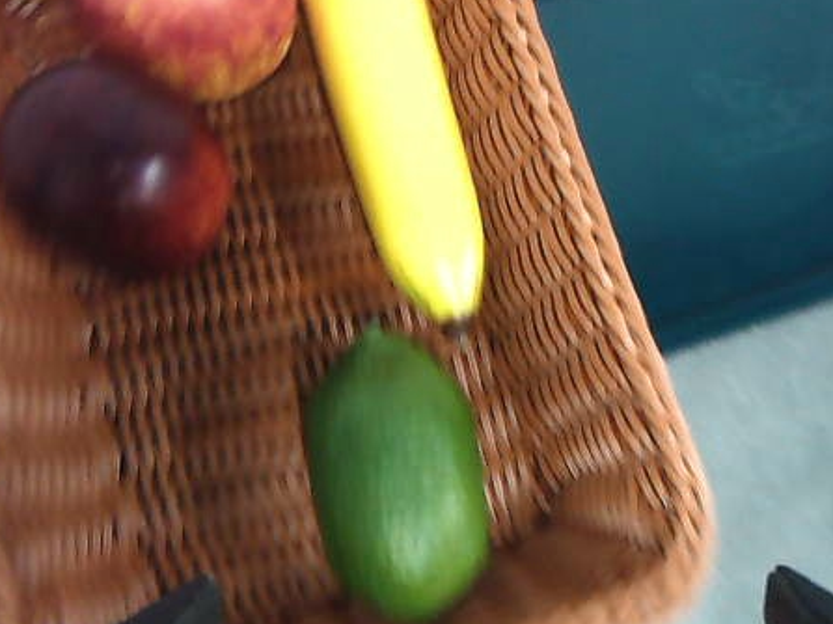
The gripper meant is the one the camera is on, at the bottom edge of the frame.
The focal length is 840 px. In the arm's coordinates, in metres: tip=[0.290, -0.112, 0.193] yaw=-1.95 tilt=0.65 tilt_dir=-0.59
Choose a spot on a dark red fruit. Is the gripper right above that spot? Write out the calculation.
Dark red fruit: at (110, 157)
Where the gripper would land: (435, 612)
Gap right in the picture ≈ -0.091 m
Gap up in the picture ≈ 0.118 m
Picture right, in the arm's axes = (cos(yaw), sin(yaw)) = (cos(-1.95), sin(-1.95)) = (-0.370, -0.929)
Picture up, in the arm's axes = (-sin(yaw), cos(yaw)) = (0.929, -0.370)
Move = gap right * picture right + gap up * picture up = -0.091 * (-0.370, -0.929) + 0.118 * (0.929, -0.370) = (0.143, 0.041) m
Target = tip + move = (0.290, -0.112) + (0.143, 0.041) = (0.433, -0.071) m
Distance to move = sqrt(0.143^2 + 0.041^2) = 0.149 m
Lined up (within 0.02 m)? 0.149 >= 0.02, so no
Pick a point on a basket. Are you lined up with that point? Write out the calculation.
Basket: at (614, 421)
Where the gripper would land: (435, 612)
Gap right in the picture ≈ 0.054 m
Gap up in the picture ≈ 0.056 m
Picture right, in the arm's axes = (cos(yaw), sin(yaw)) = (cos(-1.95), sin(-1.95)) = (-0.370, -0.929)
Picture up, in the arm's axes = (-sin(yaw), cos(yaw)) = (0.929, -0.370)
Move = gap right * picture right + gap up * picture up = 0.054 * (-0.370, -0.929) + 0.056 * (0.929, -0.370) = (0.032, -0.071) m
Target = tip + move = (0.290, -0.112) + (0.032, -0.071) = (0.322, -0.183) m
Distance to move = sqrt(0.032^2 + (-0.071)^2) = 0.078 m
Lined up (within 0.02 m)? 0.078 >= 0.02, so no
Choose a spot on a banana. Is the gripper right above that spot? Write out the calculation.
Banana: at (390, 122)
Where the gripper would land: (435, 612)
Gap right in the picture ≈ -0.017 m
Gap up in the picture ≈ 0.148 m
Picture right, in the arm's axes = (cos(yaw), sin(yaw)) = (cos(-1.95), sin(-1.95)) = (-0.370, -0.929)
Picture up, in the arm's axes = (-sin(yaw), cos(yaw)) = (0.929, -0.370)
Move = gap right * picture right + gap up * picture up = -0.017 * (-0.370, -0.929) + 0.148 * (0.929, -0.370) = (0.144, -0.039) m
Target = tip + move = (0.290, -0.112) + (0.144, -0.039) = (0.434, -0.151) m
Distance to move = sqrt(0.144^2 + (-0.039)^2) = 0.149 m
Lined up (within 0.02 m)? 0.149 >= 0.02, so no
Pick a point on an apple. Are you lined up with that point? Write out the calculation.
Apple: at (183, 10)
Where the gripper would land: (435, 612)
Gap right in the picture ≈ -0.076 m
Gap up in the picture ≈ 0.164 m
Picture right, in the arm's axes = (cos(yaw), sin(yaw)) = (cos(-1.95), sin(-1.95)) = (-0.370, -0.929)
Picture up, in the arm's axes = (-sin(yaw), cos(yaw)) = (0.929, -0.370)
Move = gap right * picture right + gap up * picture up = -0.076 * (-0.370, -0.929) + 0.164 * (0.929, -0.370) = (0.180, 0.010) m
Target = tip + move = (0.290, -0.112) + (0.180, 0.010) = (0.470, -0.102) m
Distance to move = sqrt(0.180^2 + 0.010^2) = 0.180 m
Lined up (within 0.02 m)? 0.180 >= 0.02, so no
